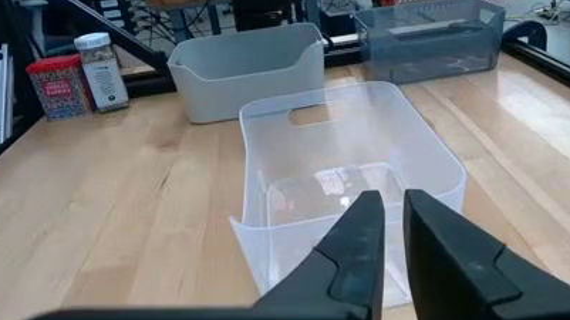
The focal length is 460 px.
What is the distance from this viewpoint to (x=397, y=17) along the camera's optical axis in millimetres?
737

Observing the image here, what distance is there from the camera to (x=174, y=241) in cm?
38.1

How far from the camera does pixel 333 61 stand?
2.407 ft

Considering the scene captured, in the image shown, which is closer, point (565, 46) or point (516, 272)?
point (516, 272)

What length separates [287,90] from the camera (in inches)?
22.86

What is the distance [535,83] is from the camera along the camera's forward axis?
0.548 meters

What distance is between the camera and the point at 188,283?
0.333m

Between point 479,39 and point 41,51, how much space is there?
2.142ft

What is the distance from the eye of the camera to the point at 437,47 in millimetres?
602

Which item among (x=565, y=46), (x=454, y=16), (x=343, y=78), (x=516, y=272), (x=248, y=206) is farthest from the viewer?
(x=565, y=46)

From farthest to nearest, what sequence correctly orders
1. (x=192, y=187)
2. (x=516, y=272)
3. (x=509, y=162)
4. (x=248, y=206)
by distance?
(x=192, y=187) → (x=509, y=162) → (x=248, y=206) → (x=516, y=272)

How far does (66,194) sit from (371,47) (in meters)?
0.395

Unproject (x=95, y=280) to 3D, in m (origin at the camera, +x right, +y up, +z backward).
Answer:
(-0.134, -0.086, -0.354)

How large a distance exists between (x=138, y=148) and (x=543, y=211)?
42.6 centimetres

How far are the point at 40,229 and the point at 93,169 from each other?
104 mm

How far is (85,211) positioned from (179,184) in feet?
0.274

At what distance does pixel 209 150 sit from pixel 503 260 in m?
0.462

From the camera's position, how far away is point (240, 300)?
31.0 cm

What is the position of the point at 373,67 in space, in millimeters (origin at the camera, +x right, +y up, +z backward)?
(121, 127, -618)

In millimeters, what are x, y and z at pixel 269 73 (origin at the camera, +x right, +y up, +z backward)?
(-17, 105, -558)

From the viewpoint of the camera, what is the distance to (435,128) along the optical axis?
482mm

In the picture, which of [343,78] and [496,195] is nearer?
[496,195]

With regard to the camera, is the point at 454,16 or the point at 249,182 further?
the point at 454,16
